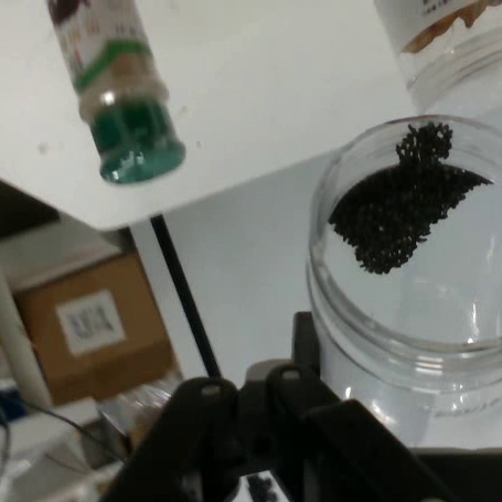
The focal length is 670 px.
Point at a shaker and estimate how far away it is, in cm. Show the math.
Pixel: (120, 87)
Edges: (77, 96), (156, 72)
Apparent size = √((156 - 77)² + (96 - 72)²) = 83 px
Real size ≈ 3.4 cm
Depth = focal length · real size / apparent size = 670 · 3.4 / 83 = 27.4 cm
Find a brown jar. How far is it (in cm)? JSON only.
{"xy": [468, 39], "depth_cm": 27.5}
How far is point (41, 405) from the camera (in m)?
1.016
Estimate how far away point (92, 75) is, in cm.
27.1
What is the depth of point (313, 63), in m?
0.506
